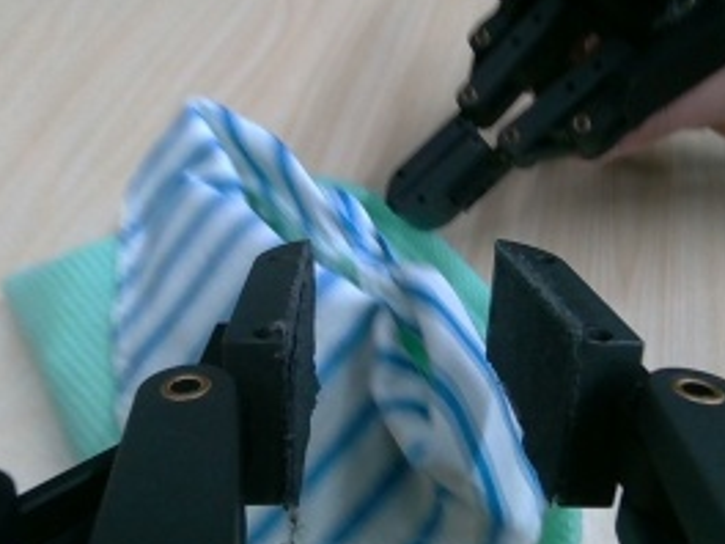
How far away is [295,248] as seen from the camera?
0.102 m

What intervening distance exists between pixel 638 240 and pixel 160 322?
0.207 meters

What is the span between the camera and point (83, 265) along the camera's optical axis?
0.208 m

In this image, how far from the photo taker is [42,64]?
267 mm

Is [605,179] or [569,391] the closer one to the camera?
[569,391]

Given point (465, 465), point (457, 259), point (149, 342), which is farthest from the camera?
point (457, 259)

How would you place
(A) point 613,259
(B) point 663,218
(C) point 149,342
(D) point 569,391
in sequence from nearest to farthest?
(D) point 569,391
(C) point 149,342
(A) point 613,259
(B) point 663,218

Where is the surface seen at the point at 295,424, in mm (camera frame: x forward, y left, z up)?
(77, 9, -19)

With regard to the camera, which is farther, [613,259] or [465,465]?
[613,259]

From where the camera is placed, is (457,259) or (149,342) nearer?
(149,342)

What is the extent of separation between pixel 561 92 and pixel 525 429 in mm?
137

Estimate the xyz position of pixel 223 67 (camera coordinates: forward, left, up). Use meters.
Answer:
(0.288, 0.068, 0.101)

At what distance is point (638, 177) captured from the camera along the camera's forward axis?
292mm

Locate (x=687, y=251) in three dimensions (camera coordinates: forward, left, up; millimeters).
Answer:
(268, -146, 9)

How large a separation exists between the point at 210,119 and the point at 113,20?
16.3cm

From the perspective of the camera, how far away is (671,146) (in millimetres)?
312

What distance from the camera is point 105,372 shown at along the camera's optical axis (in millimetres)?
187

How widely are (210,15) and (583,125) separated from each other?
21.5 centimetres

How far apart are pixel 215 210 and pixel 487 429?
0.316 feet

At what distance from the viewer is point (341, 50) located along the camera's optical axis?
312mm

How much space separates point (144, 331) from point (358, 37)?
0.704 feet

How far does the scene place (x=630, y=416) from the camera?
0.245ft

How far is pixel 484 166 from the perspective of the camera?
0.207 meters
